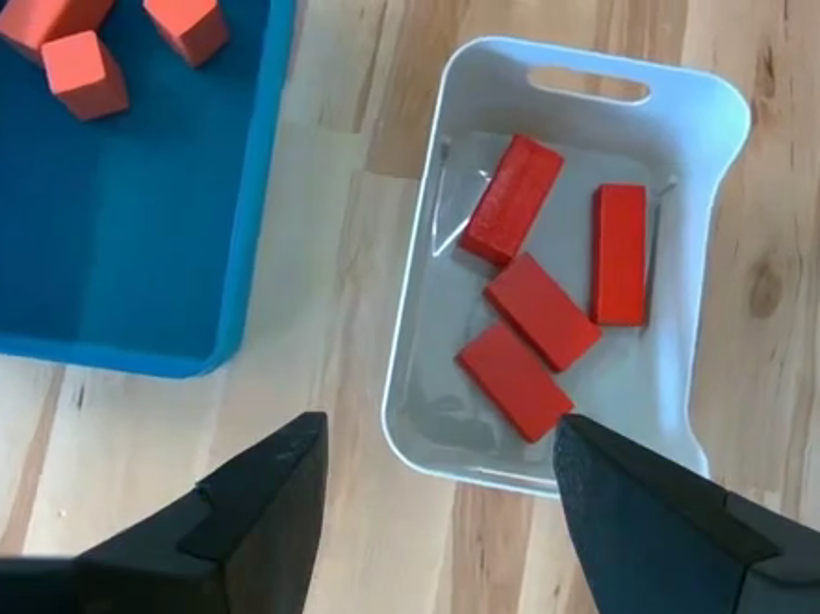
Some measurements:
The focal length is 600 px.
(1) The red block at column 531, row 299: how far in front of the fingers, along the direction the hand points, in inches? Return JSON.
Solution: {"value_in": 8.2}
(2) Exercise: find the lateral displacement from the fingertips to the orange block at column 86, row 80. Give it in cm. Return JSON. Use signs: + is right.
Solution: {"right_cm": -17.3}
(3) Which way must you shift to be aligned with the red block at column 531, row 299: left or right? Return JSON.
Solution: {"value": "right"}
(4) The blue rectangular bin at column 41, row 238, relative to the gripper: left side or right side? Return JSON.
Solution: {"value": "left"}
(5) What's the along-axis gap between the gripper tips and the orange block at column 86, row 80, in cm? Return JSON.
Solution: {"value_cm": 24.1}
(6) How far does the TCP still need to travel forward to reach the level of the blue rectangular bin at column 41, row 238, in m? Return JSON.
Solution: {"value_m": 0.236}
